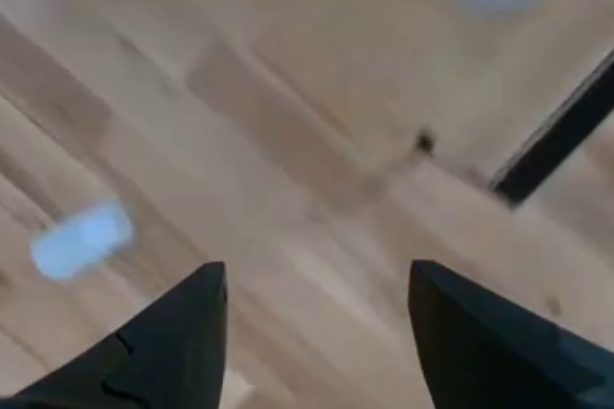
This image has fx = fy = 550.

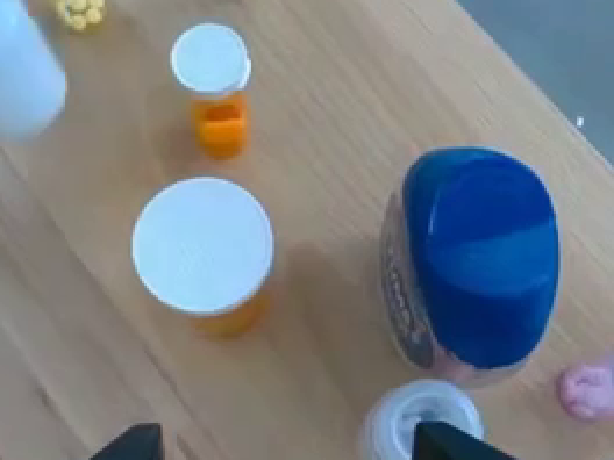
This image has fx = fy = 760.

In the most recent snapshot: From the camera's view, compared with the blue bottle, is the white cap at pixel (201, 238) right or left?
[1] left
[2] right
1

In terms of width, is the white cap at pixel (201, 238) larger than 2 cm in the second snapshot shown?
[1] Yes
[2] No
1

